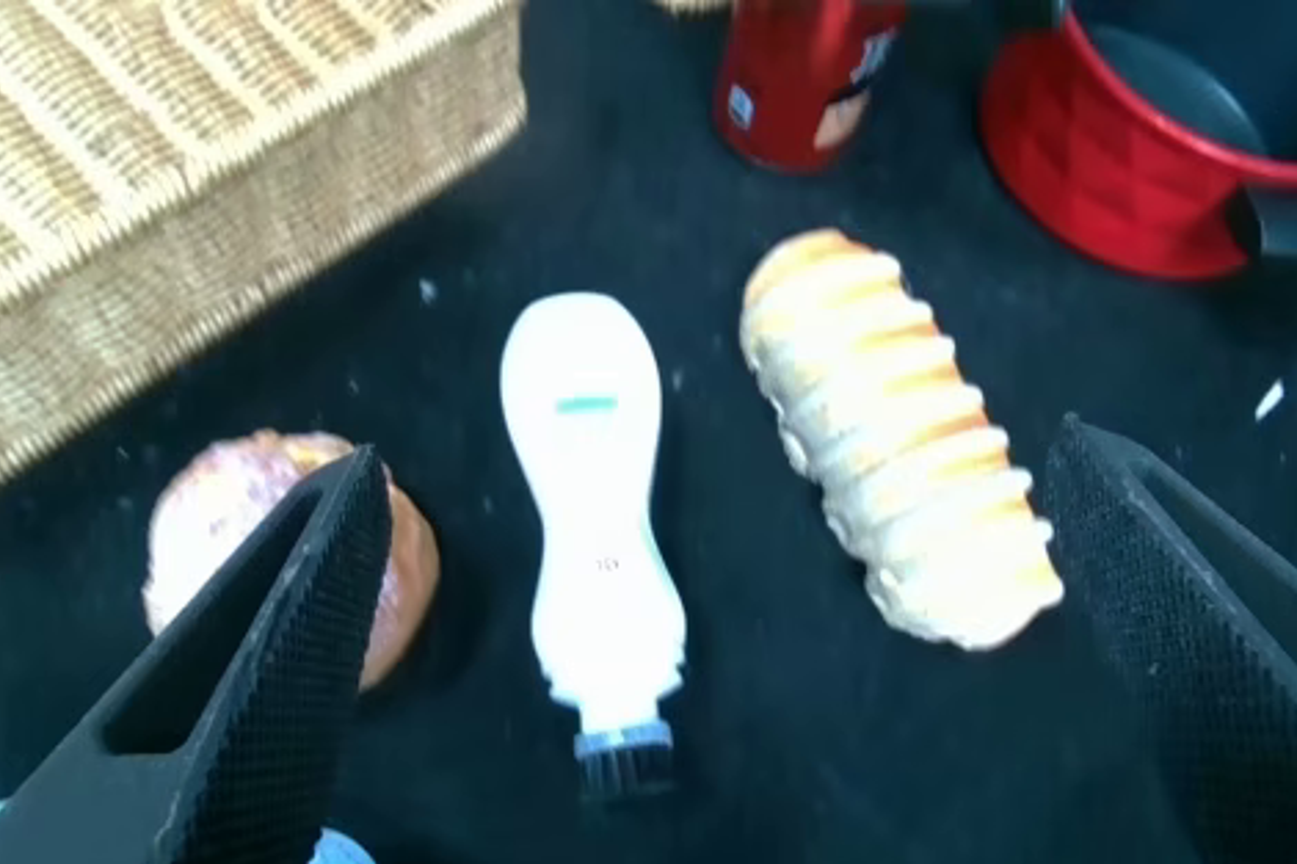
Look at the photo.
If the round brown bun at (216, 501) had to be moved to sit on the centre marker, should it go right or left?
right

When the round brown bun is dragged toward the photo's centre, which side of it leads, left or right?
right

